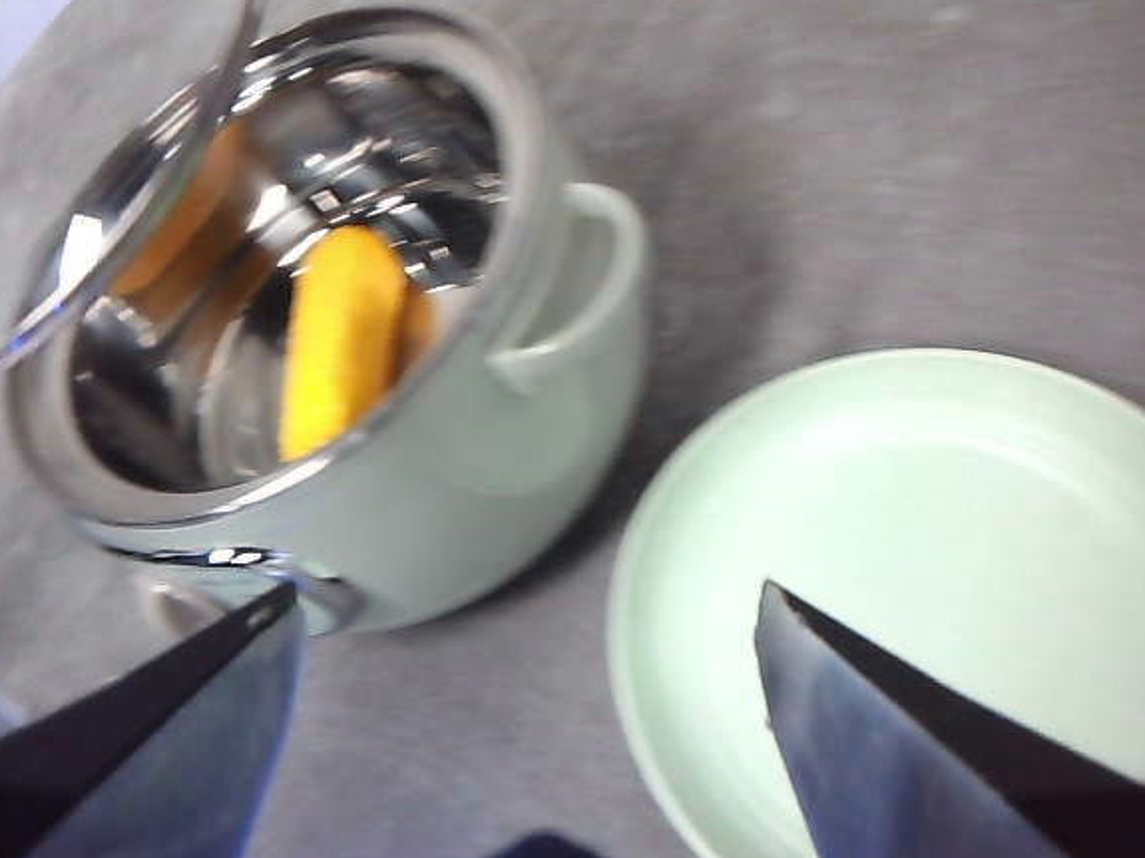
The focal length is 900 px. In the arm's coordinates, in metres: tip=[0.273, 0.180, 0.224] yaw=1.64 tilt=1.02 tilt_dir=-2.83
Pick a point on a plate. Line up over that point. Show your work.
Plate: pixel (915, 594)
Where the gripper would land: (749, 845)
Error right in the image ≈ 0.067 m
Error up in the image ≈ 0.076 m
Image right, in the arm's axes = (cos(yaw), sin(yaw)) = (cos(1.64), sin(1.64)) = (-0.069, 0.998)
Image up, in the arm's axes = (-sin(yaw), cos(yaw)) = (-0.998, -0.069)
Move = error right * image right + error up * image up = 0.067 * (-0.069, 0.998) + 0.076 * (-0.998, -0.069) = (-0.080, 0.062) m
Target = tip + move = (0.273, 0.180) + (-0.080, 0.062) = (0.193, 0.242) m
Length of the move = sqrt((-0.080)^2 + 0.062^2) = 0.101 m
Lined up to begin with (within 0.02 m)? 0.101 >= 0.02, so no
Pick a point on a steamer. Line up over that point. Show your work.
Steamer: pixel (457, 454)
Where the gripper would land: (749, 845)
Error right in the image ≈ -0.066 m
Error up in the image ≈ 0.106 m
Image right, in the arm's axes = (cos(yaw), sin(yaw)) = (cos(1.64), sin(1.64)) = (-0.069, 0.998)
Image up, in the arm's axes = (-sin(yaw), cos(yaw)) = (-0.998, -0.069)
Move = error right * image right + error up * image up = -0.066 * (-0.069, 0.998) + 0.106 * (-0.998, -0.069) = (-0.101, -0.073) m
Target = tip + move = (0.273, 0.180) + (-0.101, -0.073) = (0.172, 0.107) m
Length of the move = sqrt((-0.101)^2 + (-0.073)^2) = 0.125 m
Lined up to begin with (within 0.02 m)? 0.125 >= 0.02, so no
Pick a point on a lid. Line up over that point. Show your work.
Lid: pixel (68, 215)
Where the gripper would land: (749, 845)
Error right in the image ≈ -0.249 m
Error up in the image ≈ 0.252 m
Image right, in the arm's axes = (cos(yaw), sin(yaw)) = (cos(1.64), sin(1.64)) = (-0.069, 0.998)
Image up, in the arm's axes = (-sin(yaw), cos(yaw)) = (-0.998, -0.069)
Move = error right * image right + error up * image up = -0.249 * (-0.069, 0.998) + 0.252 * (-0.998, -0.069) = (-0.234, -0.266) m
Target = tip + move = (0.273, 0.180) + (-0.234, -0.266) = (0.039, -0.086) m
Length of the move = sqrt((-0.234)^2 + (-0.266)^2) = 0.354 m
Lined up to begin with (within 0.02 m)? 0.354 >= 0.02, so no
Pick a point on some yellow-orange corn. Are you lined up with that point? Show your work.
Yellow-orange corn: pixel (341, 335)
Where the gripper would land: (749, 845)
Error right in the image ≈ -0.129 m
Error up in the image ≈ 0.186 m
Image right, in the arm's axes = (cos(yaw), sin(yaw)) = (cos(1.64), sin(1.64)) = (-0.069, 0.998)
Image up, in the arm's axes = (-sin(yaw), cos(yaw)) = (-0.998, -0.069)
Move = error right * image right + error up * image up = -0.129 * (-0.069, 0.998) + 0.186 * (-0.998, -0.069) = (-0.177, -0.142) m
Target = tip + move = (0.273, 0.180) + (-0.177, -0.142) = (0.096, 0.038) m
Length of the move = sqrt((-0.177)^2 + (-0.142)^2) = 0.227 m
Lined up (within 0.02 m)? 0.227 >= 0.02, so no
